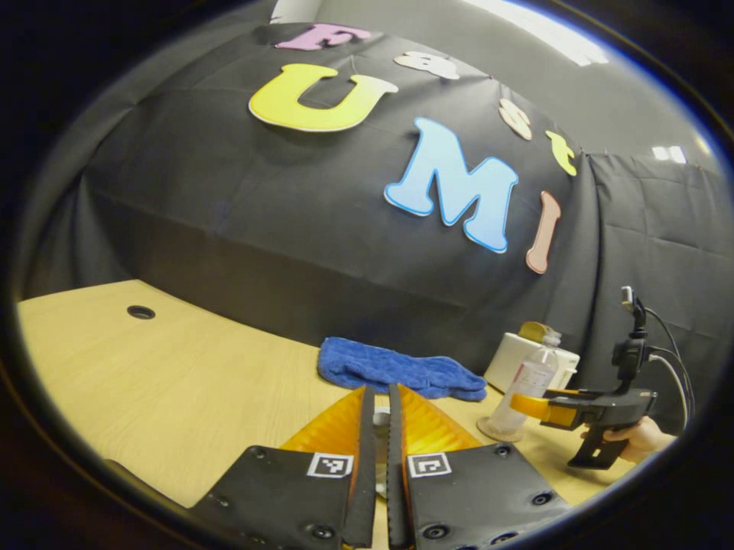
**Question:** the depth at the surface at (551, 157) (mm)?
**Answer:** 687 millimetres or so.

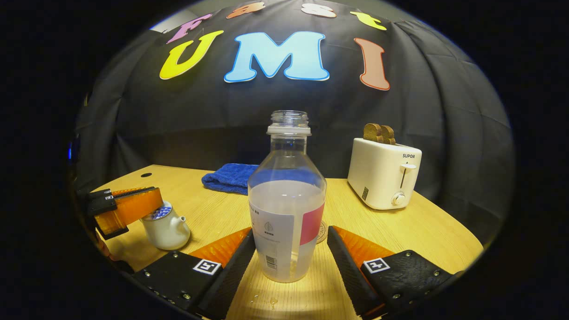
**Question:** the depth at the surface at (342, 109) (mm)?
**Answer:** 436 millimetres or so.

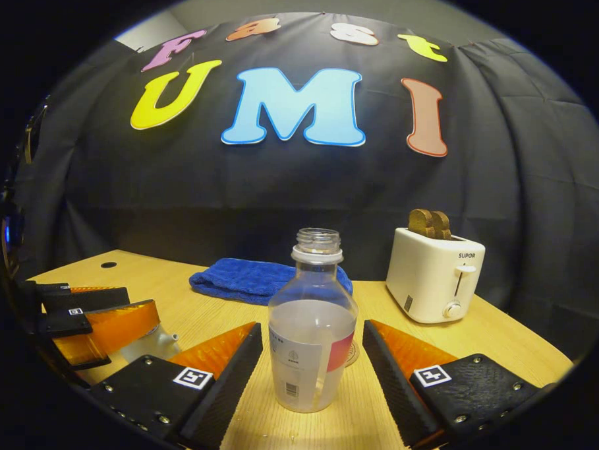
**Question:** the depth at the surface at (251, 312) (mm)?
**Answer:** 316 millimetres or so.

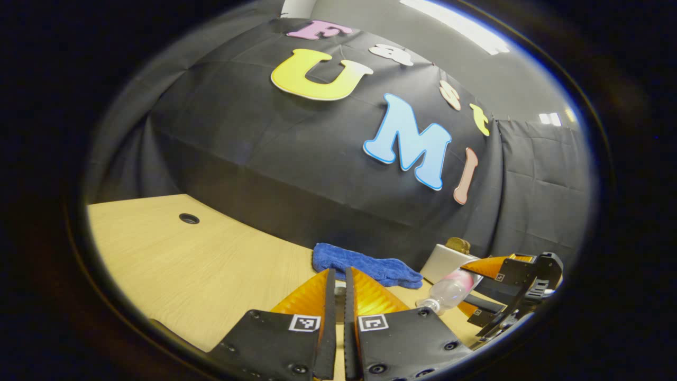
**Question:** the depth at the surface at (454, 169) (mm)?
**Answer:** 634 millimetres or so.

